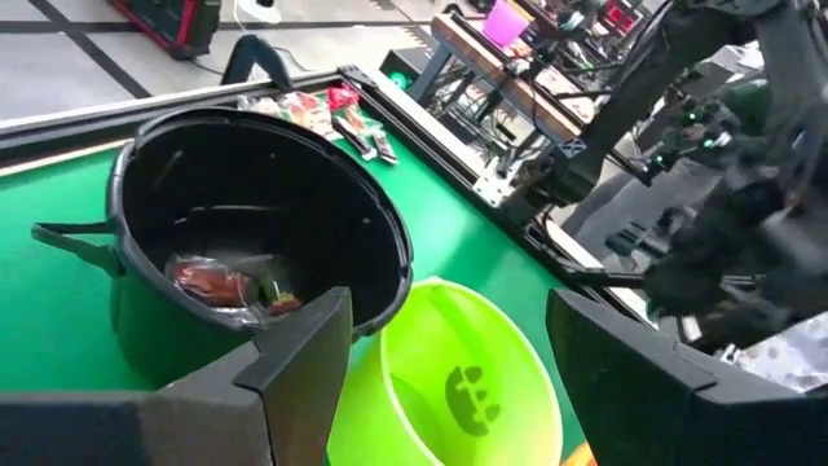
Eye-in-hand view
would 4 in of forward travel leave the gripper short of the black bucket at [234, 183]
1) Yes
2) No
1)
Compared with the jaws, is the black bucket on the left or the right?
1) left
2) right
1)
